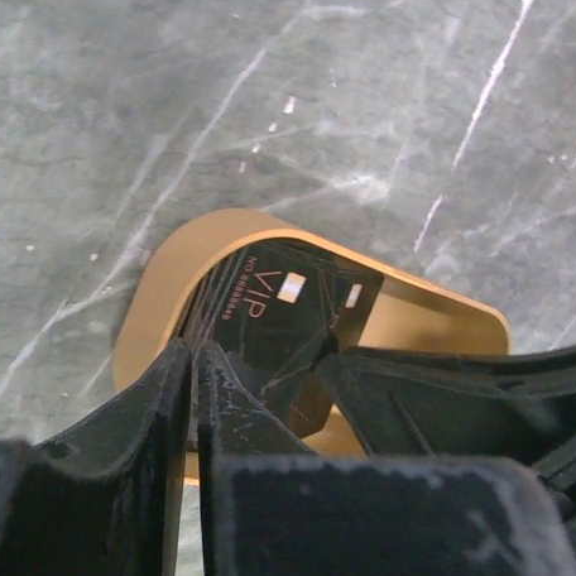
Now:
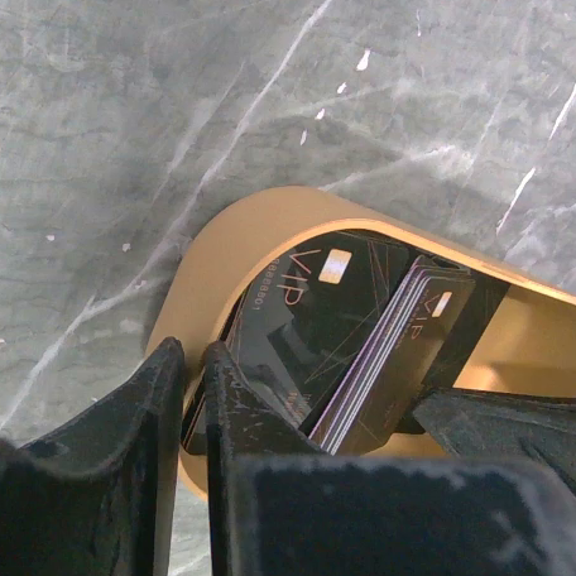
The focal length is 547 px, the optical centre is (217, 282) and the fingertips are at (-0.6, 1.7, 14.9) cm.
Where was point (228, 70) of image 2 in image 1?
[177, 111]
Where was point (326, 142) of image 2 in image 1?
[261, 171]
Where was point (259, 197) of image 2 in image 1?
[210, 216]
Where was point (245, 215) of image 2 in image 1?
[198, 230]
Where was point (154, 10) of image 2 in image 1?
[117, 64]
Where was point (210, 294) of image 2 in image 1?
[168, 299]
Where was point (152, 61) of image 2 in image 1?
[115, 103]
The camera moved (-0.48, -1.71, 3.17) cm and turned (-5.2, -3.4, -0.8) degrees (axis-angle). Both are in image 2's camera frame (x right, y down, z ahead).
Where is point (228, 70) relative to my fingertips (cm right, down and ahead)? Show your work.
Same point in image 1: (177, 111)
Lens distortion: small
Corrected for the turn = (177, 111) rotated by (5.2, 3.4, 0.8) degrees = (212, 55)
Shift in x = 212 - 228 = -16 px
Pixels from centre = 212 - 217 = -5 px
Depth = (focal length * move right - pixels from centre * move ahead) / shift = (547 * (-0.48) - (-5) * 3.17) / (-16) = (-262.56 - (-15.85)) / (-16) = -246.71 / (-16) = 15.4 cm
Right of the camera = (x - centre x) * depth / focal length = (228 - 217) * 15.4 / 547 = 0.3 cm
Down from the camera = (y - centre y) * depth / focal length = (70 - 282) * 15.4 / 547 = -6.0 cm
Offset = (right, down, depth) - fingertips = (0.3, -6.0, 15.4) - (-0.6, 1.7, 14.9) = (0.9, -7.7, 0.5) cm
Would the fingertips close on that exact spot? no
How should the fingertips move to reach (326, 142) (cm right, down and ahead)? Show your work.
Same point in image 1: (261, 171)
Lens distortion: small
Corrected for the turn = (261, 171) rotated by (5.2, 3.4, 0.8) degrees = (297, 118)
Shift in x = 297 - 326 = -29 px
Pixels from centre = 297 - 217 = 80 px
Depth = (focal length * move right - pixels from centre * move ahead) / shift = (547 * (-0.48) - 80 * 3.17) / (-29) = (-262.56 - 253.6) / (-29) = -516.16 / (-29) = 17.8 cm
Right of the camera = (x - centre x) * depth / focal length = (326 - 217) * 17.8 / 547 = 3.5 cm
Down from the camera = (y - centre y) * depth / focal length = (142 - 282) * 17.8 / 547 = -4.6 cm
Offset = (right, down, depth) - fingertips = (3.5, -4.6, 17.8) - (-0.6, 1.7, 14.9) = (4.1, -6.3, 2.9) cm
Would the fingertips close on that exact spot? no
